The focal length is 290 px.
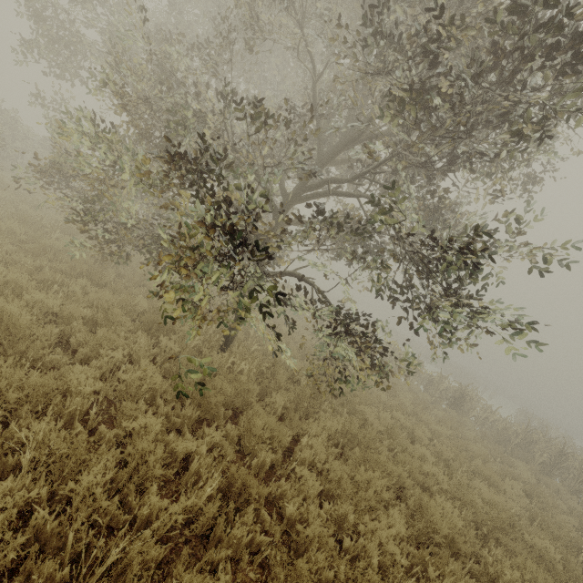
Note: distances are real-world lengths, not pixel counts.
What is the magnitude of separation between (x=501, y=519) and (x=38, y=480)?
7.70 metres

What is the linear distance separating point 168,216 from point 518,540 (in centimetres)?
1310

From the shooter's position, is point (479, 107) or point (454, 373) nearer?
point (479, 107)

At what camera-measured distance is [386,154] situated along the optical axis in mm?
7215

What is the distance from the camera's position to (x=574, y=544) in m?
7.07

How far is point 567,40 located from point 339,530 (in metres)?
6.69

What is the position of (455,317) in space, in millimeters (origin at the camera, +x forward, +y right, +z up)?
(3658, 2063, -326)

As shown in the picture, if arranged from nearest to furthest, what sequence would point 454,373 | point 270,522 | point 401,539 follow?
point 270,522, point 401,539, point 454,373

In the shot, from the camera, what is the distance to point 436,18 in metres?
3.08

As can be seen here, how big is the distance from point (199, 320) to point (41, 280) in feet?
17.4

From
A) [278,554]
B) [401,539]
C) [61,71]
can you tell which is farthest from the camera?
[61,71]

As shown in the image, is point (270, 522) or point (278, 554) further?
point (270, 522)

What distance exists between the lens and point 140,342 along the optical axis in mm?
5832

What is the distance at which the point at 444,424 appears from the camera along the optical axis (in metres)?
10.6

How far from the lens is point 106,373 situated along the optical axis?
186 inches

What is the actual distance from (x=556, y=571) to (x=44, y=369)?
9.46 metres

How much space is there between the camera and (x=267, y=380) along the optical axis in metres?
6.83

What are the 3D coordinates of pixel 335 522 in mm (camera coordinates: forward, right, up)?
(4203, 637, -3330)

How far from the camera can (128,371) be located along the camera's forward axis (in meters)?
4.82

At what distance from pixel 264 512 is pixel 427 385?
16.2m

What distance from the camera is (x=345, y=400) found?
9.13 metres

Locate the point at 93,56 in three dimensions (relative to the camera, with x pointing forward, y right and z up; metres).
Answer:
(9.74, -6.62, 7.87)
